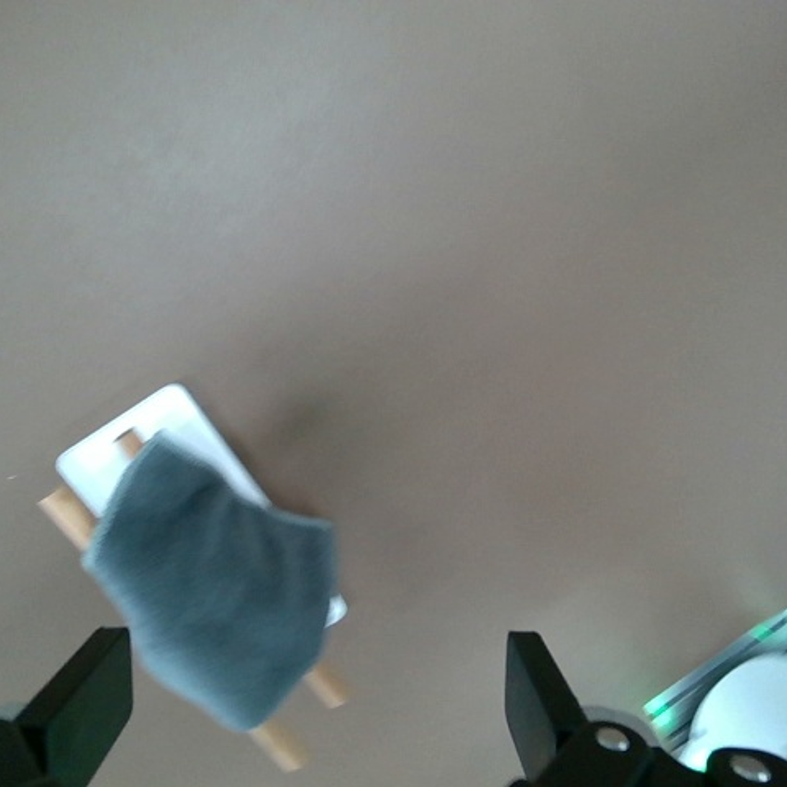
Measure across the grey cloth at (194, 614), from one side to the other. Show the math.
True span ≈ 12.7 cm
Opposite edges: (159, 681), (253, 505)
Span in the image = √((253 - 159)² + (681 - 505)²) = 200 px
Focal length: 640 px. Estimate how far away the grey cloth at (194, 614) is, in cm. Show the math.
Distance from the camera = focal length × true span / span in the image = 640 × 12.7 / 200 = 40.6 cm
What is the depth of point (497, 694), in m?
0.59
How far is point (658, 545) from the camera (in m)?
0.59
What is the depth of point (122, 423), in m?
0.46
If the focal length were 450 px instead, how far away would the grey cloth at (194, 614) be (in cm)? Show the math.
Distance from the camera = focal length × true span / span in the image = 450 × 12.7 / 200 = 28.6 cm
